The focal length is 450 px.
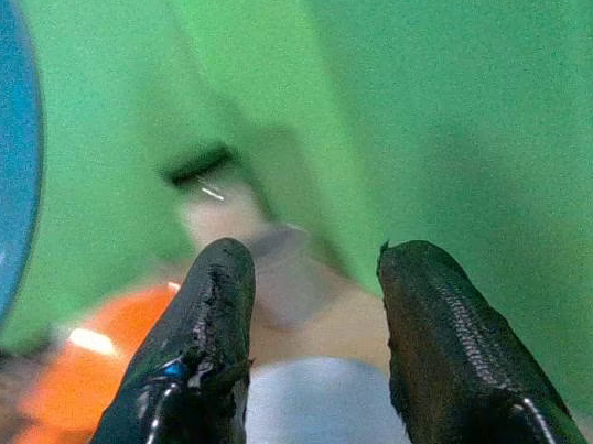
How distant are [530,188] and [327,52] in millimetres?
167

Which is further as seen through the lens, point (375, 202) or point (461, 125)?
point (375, 202)

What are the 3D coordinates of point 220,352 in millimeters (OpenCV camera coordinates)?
(-11, 19, 64)

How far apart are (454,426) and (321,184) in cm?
36.4

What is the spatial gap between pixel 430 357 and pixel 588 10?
5.63 inches

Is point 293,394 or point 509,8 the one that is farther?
point 293,394

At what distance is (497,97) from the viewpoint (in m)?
0.197

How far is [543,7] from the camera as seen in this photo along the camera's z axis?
0.531 ft

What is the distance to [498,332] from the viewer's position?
6.5 cm

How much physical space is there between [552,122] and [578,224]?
0.151 feet

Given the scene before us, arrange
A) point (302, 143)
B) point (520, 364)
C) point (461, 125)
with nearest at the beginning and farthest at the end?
point (520, 364) < point (461, 125) < point (302, 143)

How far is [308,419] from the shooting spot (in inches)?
11.62

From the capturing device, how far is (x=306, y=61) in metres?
0.338

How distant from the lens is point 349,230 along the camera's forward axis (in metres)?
0.413

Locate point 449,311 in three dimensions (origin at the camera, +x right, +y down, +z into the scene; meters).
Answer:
(0.024, 0.014, 0.070)

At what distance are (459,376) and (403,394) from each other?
24 millimetres

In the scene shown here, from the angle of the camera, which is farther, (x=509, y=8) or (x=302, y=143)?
(x=302, y=143)

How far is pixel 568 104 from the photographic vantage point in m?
0.171

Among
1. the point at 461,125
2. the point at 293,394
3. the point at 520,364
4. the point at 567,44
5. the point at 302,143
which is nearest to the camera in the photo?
the point at 520,364

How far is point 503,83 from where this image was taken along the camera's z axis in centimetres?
19.2

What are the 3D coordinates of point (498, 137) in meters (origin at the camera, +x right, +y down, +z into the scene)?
(0.093, -0.039, 0.207)

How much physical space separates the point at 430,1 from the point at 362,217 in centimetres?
19.8

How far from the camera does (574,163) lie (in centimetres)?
18.0
